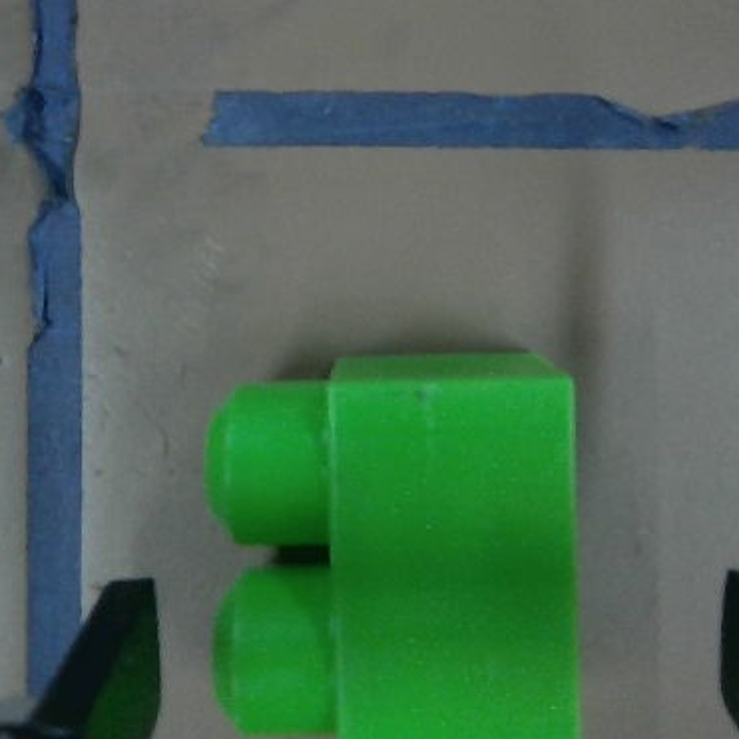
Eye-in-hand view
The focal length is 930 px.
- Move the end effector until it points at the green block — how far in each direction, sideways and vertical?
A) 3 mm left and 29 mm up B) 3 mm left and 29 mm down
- A
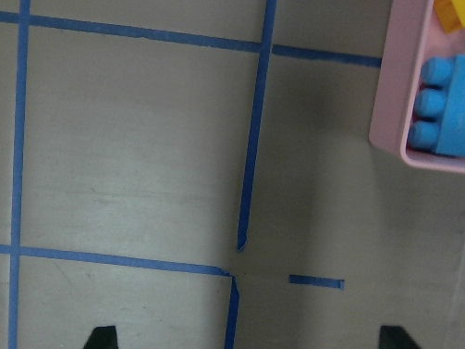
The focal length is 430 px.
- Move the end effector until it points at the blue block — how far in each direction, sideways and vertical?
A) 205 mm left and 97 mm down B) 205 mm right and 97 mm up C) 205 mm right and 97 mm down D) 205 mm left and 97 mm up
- B
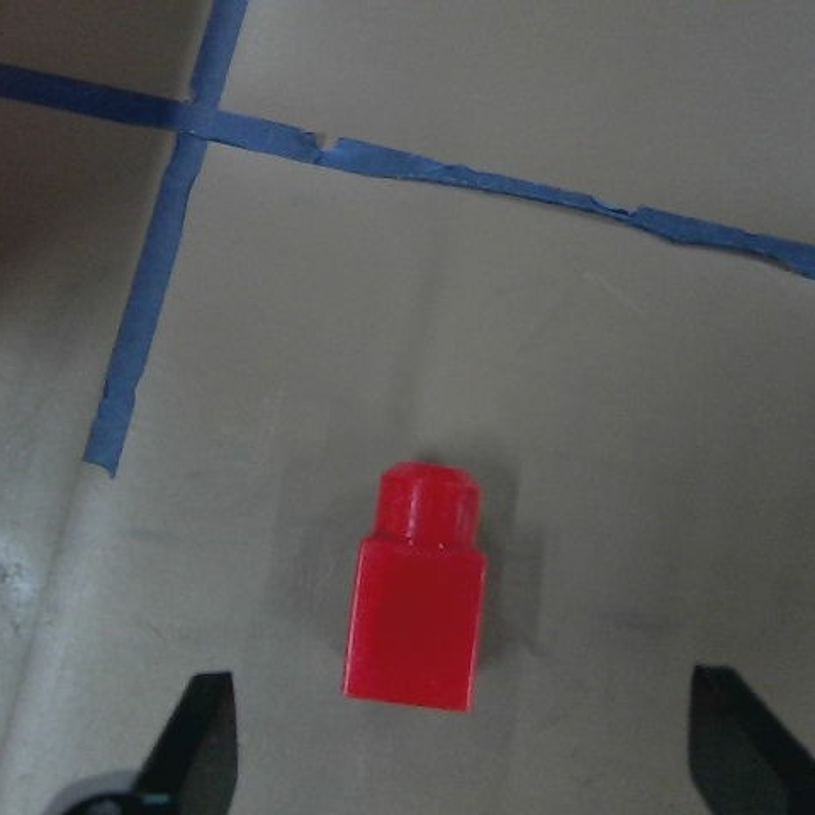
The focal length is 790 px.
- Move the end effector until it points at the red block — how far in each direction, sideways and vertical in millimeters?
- 8 mm left and 1 mm up
